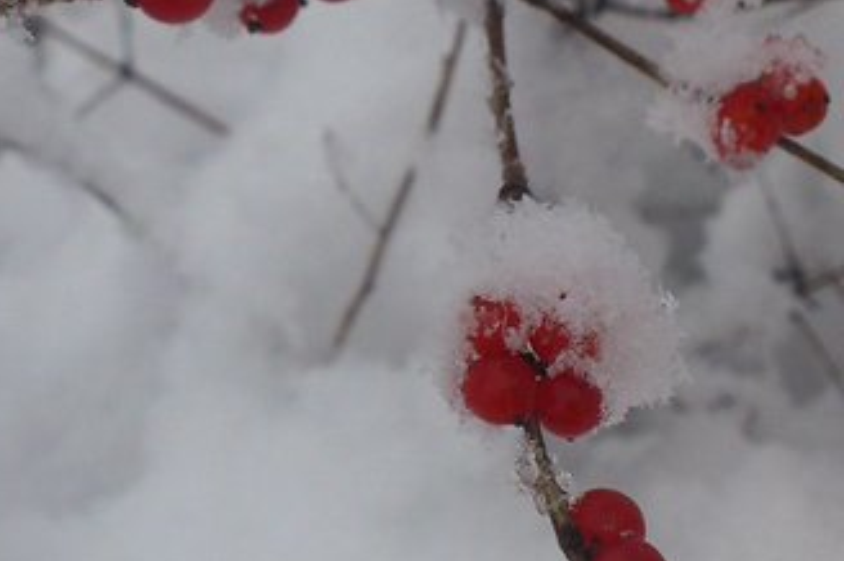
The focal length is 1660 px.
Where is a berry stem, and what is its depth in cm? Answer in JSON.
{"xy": [569, 541], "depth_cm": 14.2}
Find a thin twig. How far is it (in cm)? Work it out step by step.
Position in the image: (400, 199)
Edges: (335, 353), (464, 21)
Size in the image = √((464 − 335)² + (353 − 21)²) = 356 px
Actual size ≈ 4.9 cm
Distance from the camera = focal length × actual size / size in the image = 1660 × 4.9 / 356 = 22.8 cm
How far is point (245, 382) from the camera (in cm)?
23.7
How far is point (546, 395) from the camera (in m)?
0.15
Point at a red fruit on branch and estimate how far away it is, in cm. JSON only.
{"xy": [747, 124], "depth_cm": 16.3}
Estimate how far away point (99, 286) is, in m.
0.26
